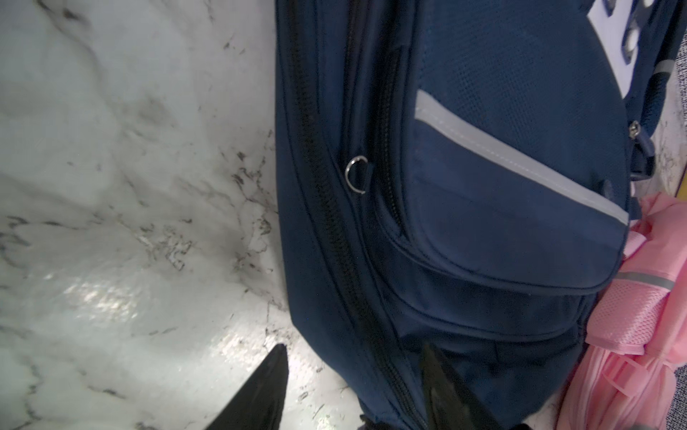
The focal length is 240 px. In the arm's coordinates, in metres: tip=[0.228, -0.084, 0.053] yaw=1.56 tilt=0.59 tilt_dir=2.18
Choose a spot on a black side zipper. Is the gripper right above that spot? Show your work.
Black side zipper: at (313, 148)
Spot straight below the gripper: (310, 304)
Offset right in the picture ≈ -0.003 m
Offset up in the picture ≈ 0.075 m
Picture right, in the arm's axes = (cos(yaw), sin(yaw)) = (cos(1.56), sin(1.56)) = (0.011, 1.000)
Picture up, in the arm's axes = (-sin(yaw), cos(yaw)) = (-1.000, 0.011)
Move = offset right · picture right + offset up · picture up = -0.003 · (0.011, 1.000) + 0.075 · (-1.000, 0.011) = (-0.075, -0.002) m
New position = tip + move = (0.228, -0.084) + (-0.075, -0.002) = (0.153, -0.086) m
Length of the move = √((-0.075)² + (-0.002)²) = 0.075 m
Lined up (within 0.02 m)? 0.075 ≥ 0.02, so no
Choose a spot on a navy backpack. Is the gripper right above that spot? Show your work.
Navy backpack: at (468, 120)
Spot straight below the gripper: (310, 304)
Offset right in the picture ≈ 0.072 m
Offset up in the picture ≈ 0.090 m
Picture right, in the arm's axes = (cos(yaw), sin(yaw)) = (cos(1.56), sin(1.56)) = (0.011, 1.000)
Picture up, in the arm's axes = (-sin(yaw), cos(yaw)) = (-1.000, 0.011)
Move = offset right · picture right + offset up · picture up = 0.072 · (0.011, 1.000) + 0.090 · (-1.000, 0.011) = (-0.089, 0.073) m
New position = tip + move = (0.228, -0.084) + (-0.089, 0.073) = (0.139, -0.011) m
Length of the move = √((-0.089)² + 0.073²) = 0.115 m
Lined up (within 0.02 m)? 0.115 ≥ 0.02, so no
